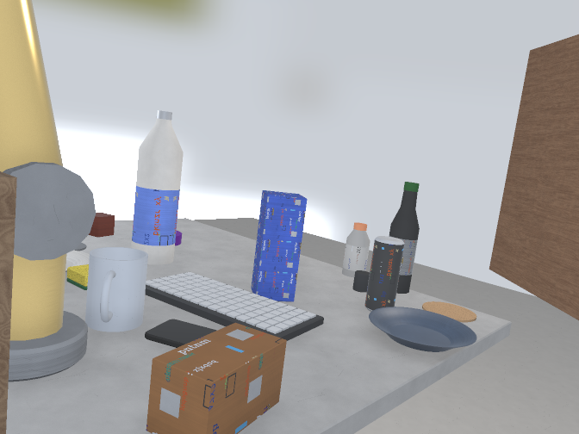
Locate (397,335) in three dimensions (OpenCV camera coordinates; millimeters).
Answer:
(171, 187, 774)

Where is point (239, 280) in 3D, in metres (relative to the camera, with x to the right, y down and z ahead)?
(-0.098, 0.126, 0.985)

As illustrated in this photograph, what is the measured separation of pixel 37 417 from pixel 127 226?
93.9 cm

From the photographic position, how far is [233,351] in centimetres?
48.6

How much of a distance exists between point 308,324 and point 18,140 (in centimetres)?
45.9

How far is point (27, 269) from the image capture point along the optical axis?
53.0 centimetres

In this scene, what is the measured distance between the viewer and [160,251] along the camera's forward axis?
1.021 meters

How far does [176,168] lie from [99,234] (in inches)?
12.88

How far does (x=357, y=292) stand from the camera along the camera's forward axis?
0.999 m

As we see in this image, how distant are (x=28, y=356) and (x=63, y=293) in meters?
0.081

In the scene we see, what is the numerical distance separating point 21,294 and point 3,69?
0.230 meters

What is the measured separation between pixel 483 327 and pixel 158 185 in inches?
26.51

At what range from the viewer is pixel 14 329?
0.538m

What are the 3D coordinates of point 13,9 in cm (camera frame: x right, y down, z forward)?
(-26.2, -19.8, 47.8)

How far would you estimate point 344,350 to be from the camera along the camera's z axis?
2.308ft

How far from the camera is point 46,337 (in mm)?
556

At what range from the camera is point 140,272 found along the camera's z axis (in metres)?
0.684

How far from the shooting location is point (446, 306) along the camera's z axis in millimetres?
964
